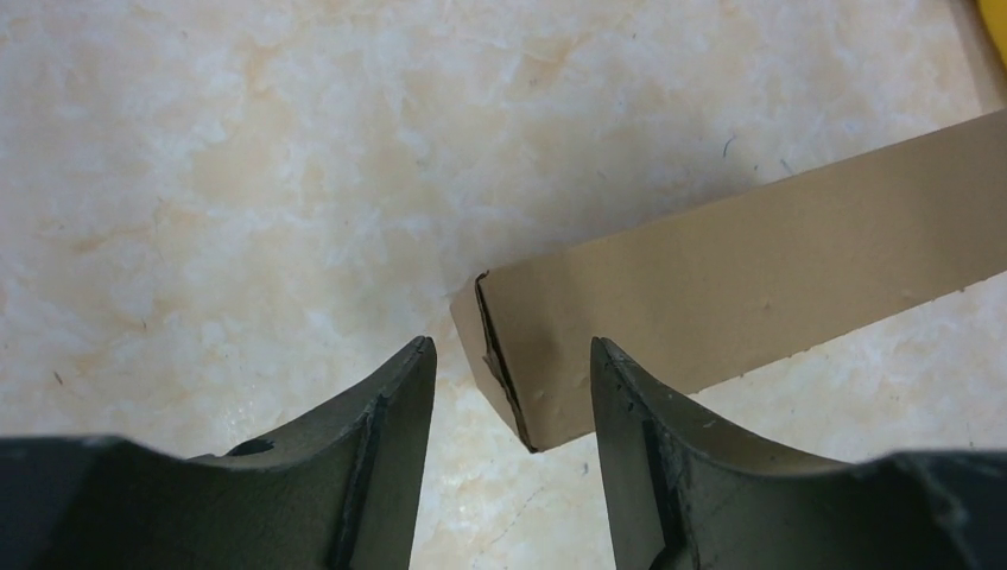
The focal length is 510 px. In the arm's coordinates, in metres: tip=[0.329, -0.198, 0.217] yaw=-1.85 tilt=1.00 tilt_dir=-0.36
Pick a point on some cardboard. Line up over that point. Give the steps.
Cardboard: at (722, 287)
Where the gripper would land: (506, 352)
Error right in the picture ≈ 0.075 m
Error up in the picture ≈ 0.021 m
Picture right, in the arm's axes = (cos(yaw), sin(yaw)) = (cos(-1.85), sin(-1.85)) = (-0.276, -0.961)
Picture up, in the arm's axes = (-sin(yaw), cos(yaw)) = (0.961, -0.276)
Move = error right × picture right + error up × picture up = 0.075 × (-0.276, -0.961) + 0.021 × (0.961, -0.276) = (-0.001, -0.078) m
Goal = tip + move = (0.329, -0.198) + (-0.001, -0.078) = (0.328, -0.276) m
Length of the move = √((-0.001)² + (-0.078)²) = 0.078 m
Lined up already (within 0.02 m)? 0.078 ≥ 0.02, so no
